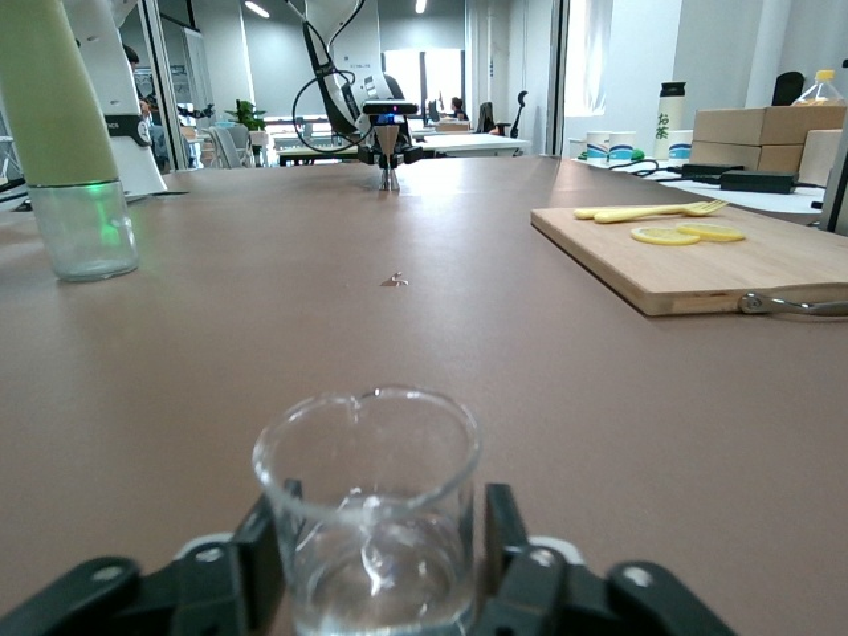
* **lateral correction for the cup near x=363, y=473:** left
